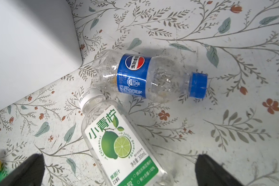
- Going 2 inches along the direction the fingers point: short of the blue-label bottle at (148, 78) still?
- Yes.
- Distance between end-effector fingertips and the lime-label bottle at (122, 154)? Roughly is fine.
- 4 inches.
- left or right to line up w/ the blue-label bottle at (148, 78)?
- Right.
